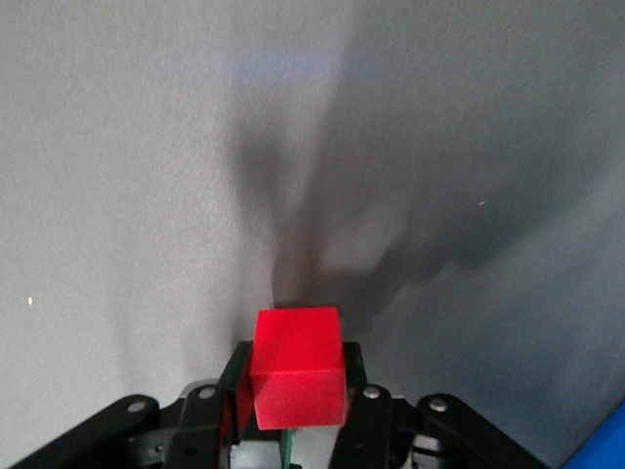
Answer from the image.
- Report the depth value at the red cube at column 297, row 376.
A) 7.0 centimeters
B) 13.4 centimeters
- B
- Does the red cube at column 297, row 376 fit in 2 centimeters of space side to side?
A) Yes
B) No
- B
